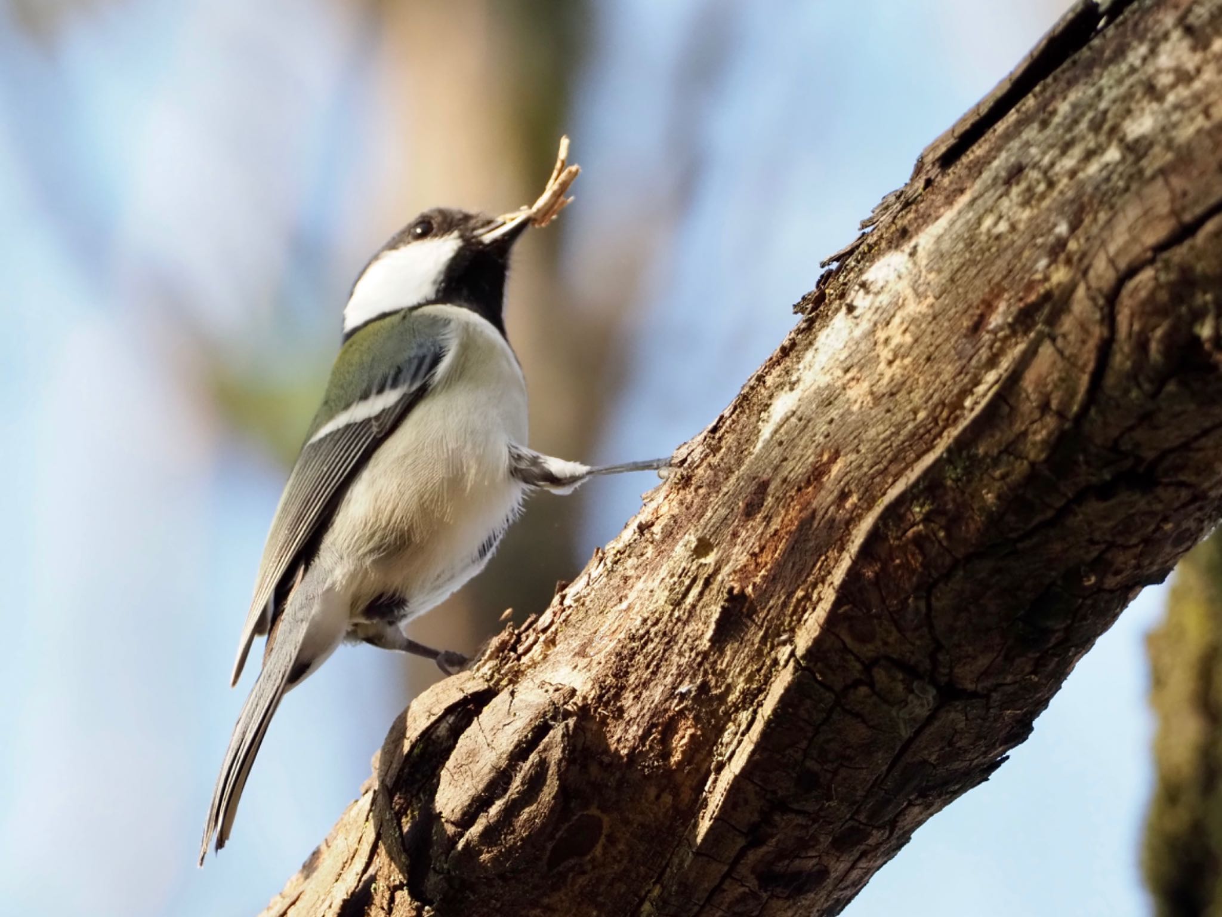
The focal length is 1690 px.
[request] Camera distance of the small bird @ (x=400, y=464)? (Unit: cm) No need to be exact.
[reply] 30 cm
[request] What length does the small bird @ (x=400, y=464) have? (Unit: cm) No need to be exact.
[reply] 14 cm
